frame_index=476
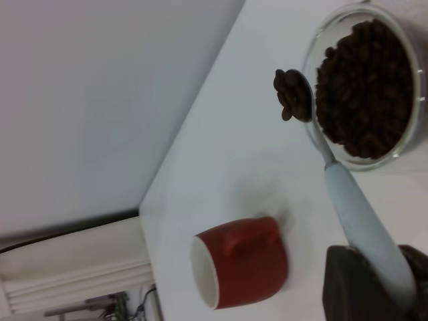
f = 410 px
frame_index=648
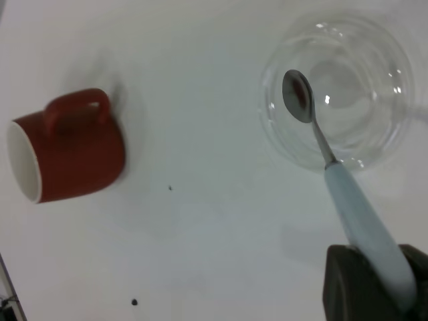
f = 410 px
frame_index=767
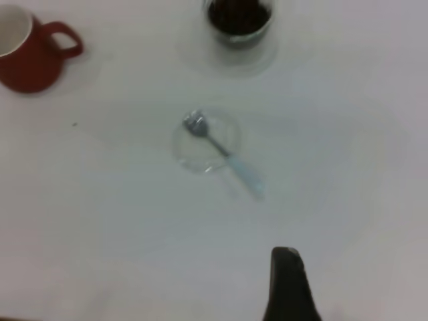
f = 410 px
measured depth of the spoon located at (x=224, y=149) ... 51.3cm
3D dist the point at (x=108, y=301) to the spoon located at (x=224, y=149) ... 22.4cm
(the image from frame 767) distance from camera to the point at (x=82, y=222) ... 49.6cm
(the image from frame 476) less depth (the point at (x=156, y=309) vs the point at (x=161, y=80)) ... the point at (x=161, y=80)
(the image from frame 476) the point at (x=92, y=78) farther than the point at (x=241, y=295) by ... 8.9cm
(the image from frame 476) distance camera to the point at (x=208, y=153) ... 58.6cm
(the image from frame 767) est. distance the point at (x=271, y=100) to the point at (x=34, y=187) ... 32.1cm
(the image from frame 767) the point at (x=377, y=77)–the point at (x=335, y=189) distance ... 15.9cm
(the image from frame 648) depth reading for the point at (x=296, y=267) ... 28.6cm
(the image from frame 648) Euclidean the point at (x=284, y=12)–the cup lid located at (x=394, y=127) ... 9.4cm
